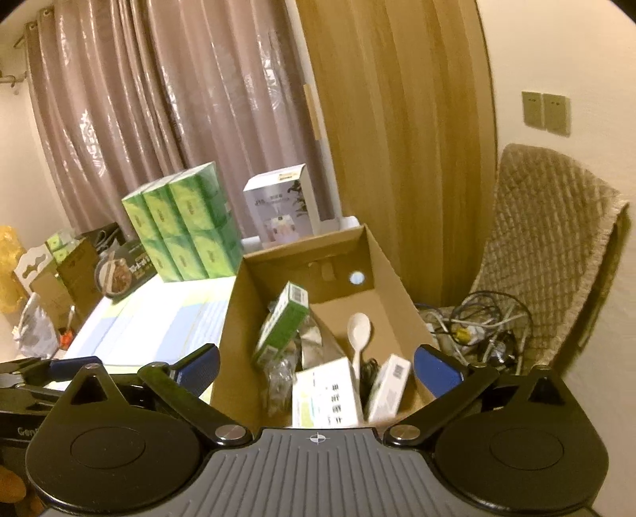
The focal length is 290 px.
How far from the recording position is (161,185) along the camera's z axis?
56.9 centimetres

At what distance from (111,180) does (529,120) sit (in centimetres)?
201.7

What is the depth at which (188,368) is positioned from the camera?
0.311ft

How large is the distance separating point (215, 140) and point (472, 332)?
1507mm

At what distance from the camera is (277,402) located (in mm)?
342

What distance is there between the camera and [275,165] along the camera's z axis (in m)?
1.50

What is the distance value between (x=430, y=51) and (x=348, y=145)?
0.35 m

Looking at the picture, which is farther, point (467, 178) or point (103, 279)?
point (467, 178)

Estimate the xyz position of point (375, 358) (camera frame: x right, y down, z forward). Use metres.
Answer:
(0.084, 0.118, 0.408)

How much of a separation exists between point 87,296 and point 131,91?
3.654 ft

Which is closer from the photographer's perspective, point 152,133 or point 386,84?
point 386,84

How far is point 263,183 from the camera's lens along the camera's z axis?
2.076ft

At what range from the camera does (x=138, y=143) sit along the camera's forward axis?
1323 mm

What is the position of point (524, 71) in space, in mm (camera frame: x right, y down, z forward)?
(497, -489, 452)

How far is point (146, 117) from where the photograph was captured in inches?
49.39

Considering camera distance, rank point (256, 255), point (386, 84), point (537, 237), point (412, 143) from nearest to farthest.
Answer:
point (256, 255) → point (537, 237) → point (386, 84) → point (412, 143)

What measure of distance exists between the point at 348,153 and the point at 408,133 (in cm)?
17.2

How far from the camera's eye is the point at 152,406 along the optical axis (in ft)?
0.24

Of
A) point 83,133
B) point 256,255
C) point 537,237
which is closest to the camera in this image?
point 256,255

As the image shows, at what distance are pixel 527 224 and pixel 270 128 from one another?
49.85 inches

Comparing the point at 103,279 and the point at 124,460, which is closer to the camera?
the point at 124,460

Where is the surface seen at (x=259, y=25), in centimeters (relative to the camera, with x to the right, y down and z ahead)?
(-28.5, -123.8, 106.8)

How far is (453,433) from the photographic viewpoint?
0.173ft
